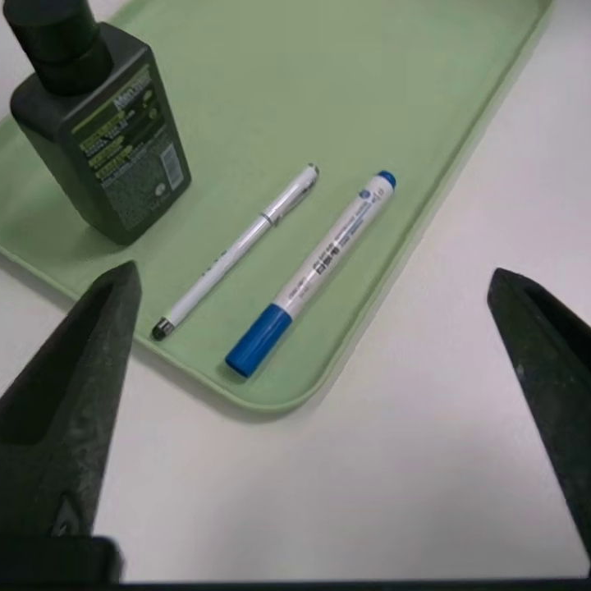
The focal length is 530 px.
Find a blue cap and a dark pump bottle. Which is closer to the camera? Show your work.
Blue cap: at (245, 358), depth ~ 26.2 cm
Dark pump bottle: at (89, 105), depth ~ 22.4 cm
Depths: 22.4 < 26.2
Closer: dark pump bottle
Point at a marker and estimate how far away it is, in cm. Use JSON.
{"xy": [300, 290], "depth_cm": 27.6}
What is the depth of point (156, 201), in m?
0.302
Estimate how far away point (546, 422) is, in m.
0.100
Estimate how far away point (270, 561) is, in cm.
23.9
